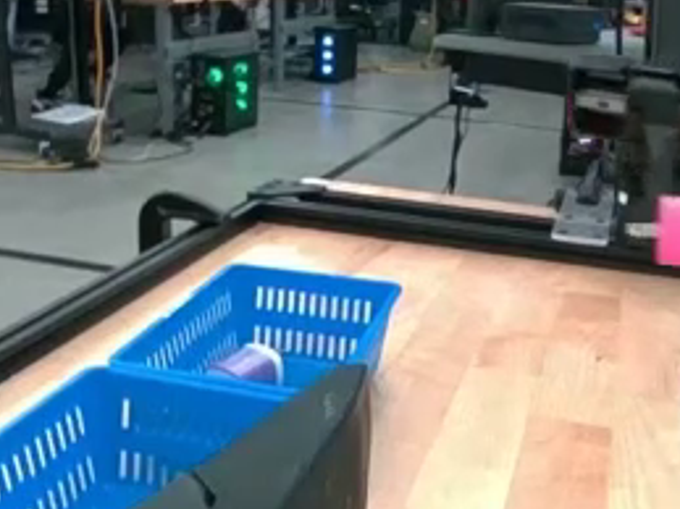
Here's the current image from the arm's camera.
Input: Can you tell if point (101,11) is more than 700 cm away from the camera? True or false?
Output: false
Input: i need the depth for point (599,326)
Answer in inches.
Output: 24.7 in
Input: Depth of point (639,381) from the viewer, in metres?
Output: 0.545 m
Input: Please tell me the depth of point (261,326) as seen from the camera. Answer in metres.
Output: 0.568 m
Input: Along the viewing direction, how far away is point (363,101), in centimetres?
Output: 501.6 cm
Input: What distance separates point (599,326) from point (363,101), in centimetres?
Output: 449.3 cm
